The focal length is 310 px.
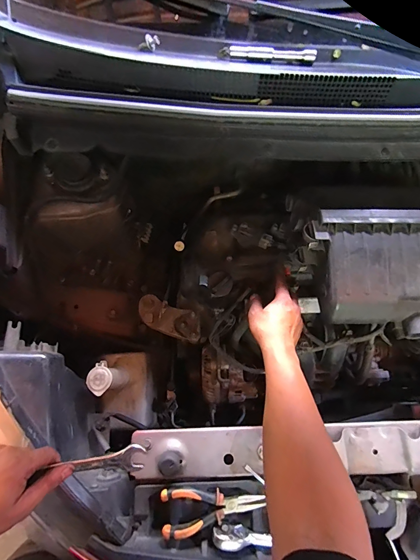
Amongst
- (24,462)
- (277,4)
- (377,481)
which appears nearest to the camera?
(24,462)

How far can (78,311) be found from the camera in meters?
0.671

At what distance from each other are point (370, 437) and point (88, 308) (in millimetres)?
591

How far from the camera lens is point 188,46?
1.542 feet

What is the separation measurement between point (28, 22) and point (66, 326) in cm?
54.2

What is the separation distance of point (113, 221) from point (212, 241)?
0.696 feet

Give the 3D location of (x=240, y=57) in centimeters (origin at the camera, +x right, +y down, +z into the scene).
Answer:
(4.7, -33.5, 45.9)

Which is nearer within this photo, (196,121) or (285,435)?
(285,435)

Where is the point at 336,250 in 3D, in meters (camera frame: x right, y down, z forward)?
(0.197, -0.046, 0.476)

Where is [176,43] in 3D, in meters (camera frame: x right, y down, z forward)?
(-0.052, -0.366, 0.471)

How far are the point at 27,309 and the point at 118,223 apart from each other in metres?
0.256

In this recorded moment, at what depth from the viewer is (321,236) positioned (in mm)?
487

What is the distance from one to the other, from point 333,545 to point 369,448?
0.852 feet

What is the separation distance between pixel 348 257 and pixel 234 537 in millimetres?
444

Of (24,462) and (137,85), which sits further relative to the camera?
(137,85)

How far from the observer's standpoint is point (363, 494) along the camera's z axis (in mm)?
462

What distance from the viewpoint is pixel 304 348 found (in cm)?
55.0

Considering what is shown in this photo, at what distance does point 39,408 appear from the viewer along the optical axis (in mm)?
460

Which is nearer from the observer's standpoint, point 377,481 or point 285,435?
point 285,435

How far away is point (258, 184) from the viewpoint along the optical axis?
0.788 meters

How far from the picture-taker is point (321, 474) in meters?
0.304

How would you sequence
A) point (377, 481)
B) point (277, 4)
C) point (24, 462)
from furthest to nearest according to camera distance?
1. point (377, 481)
2. point (277, 4)
3. point (24, 462)

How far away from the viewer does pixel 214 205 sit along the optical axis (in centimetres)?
79.2
